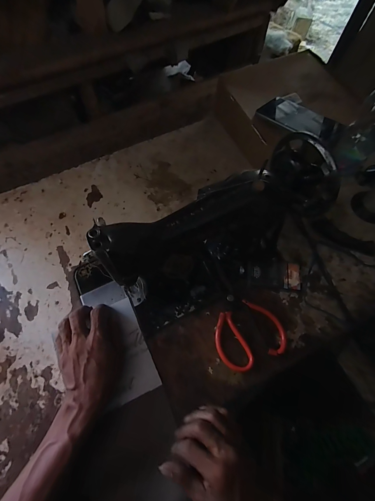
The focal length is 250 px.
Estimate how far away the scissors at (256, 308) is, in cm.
44.6
